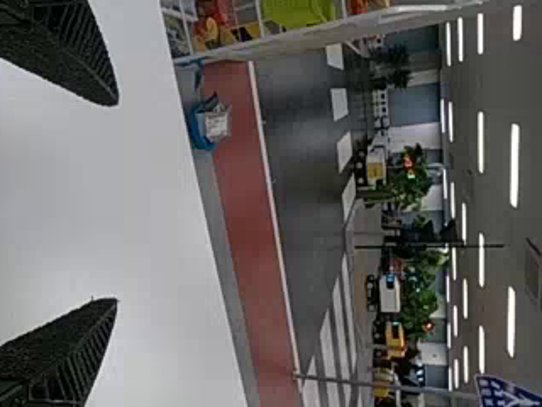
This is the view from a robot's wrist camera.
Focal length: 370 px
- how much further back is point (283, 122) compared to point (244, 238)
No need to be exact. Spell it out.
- Ninety centimetres.
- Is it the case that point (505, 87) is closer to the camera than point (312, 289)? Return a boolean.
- False
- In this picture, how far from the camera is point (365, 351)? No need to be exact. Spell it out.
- Seven hundred nine centimetres.
